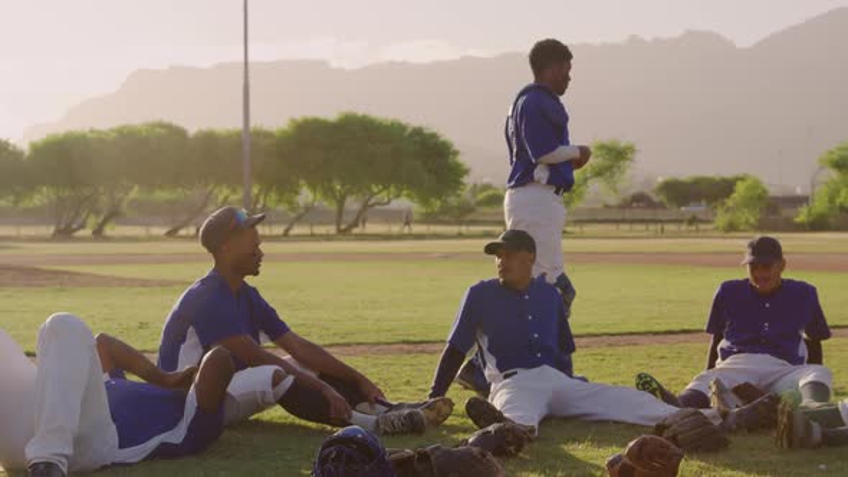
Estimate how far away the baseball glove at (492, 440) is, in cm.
655.9
